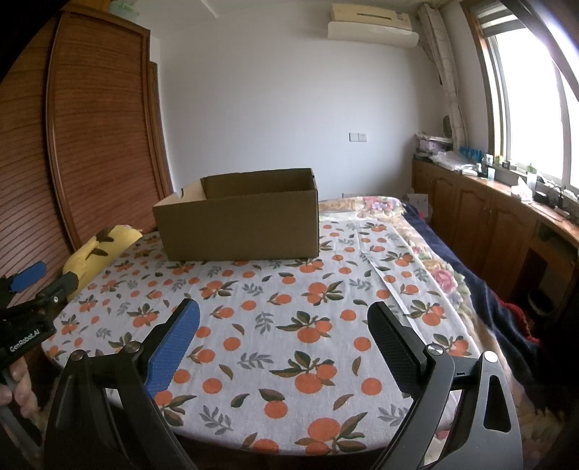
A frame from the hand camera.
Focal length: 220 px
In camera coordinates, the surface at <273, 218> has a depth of 36 centimeters.
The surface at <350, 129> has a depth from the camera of 184 centimeters.
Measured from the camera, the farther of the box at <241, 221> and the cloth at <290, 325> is the box.
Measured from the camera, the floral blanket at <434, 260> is 73 centimeters away.
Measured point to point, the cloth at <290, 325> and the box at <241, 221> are 19 centimeters apart.
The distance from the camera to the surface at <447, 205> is 139 centimeters.
